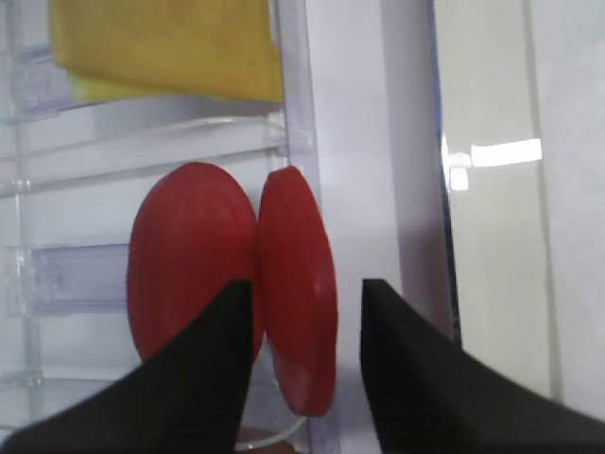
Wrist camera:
Measured from the camera, the farther of pixel (312,89) and pixel (188,269) is pixel (312,89).
Of pixel (544,242) and pixel (1,232), the more remote from the camera is pixel (1,232).
Looking through the camera, pixel (511,182) is about 17.3cm away.
The camera's distance to pixel (585,378) comes out to 16.5cm.
The camera depth at pixel (85,44) is 13.9cm.
